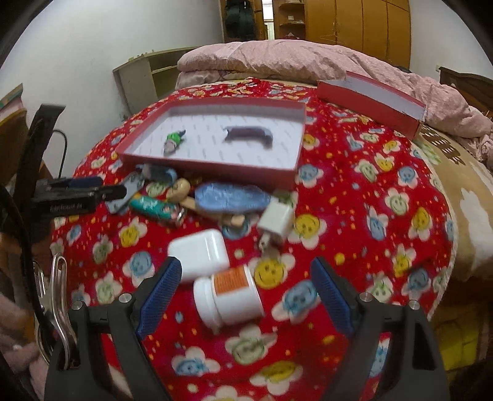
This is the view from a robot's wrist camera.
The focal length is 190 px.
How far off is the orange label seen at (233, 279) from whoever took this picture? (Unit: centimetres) roughly 12.4 cm
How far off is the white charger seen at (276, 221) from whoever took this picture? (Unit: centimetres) roughly 16.4 cm
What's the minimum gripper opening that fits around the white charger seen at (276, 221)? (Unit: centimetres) roughly 2.9 cm
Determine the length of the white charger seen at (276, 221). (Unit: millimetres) roughly 47 mm
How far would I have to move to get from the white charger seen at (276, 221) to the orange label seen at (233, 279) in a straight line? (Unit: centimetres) roughly 6.5 cm
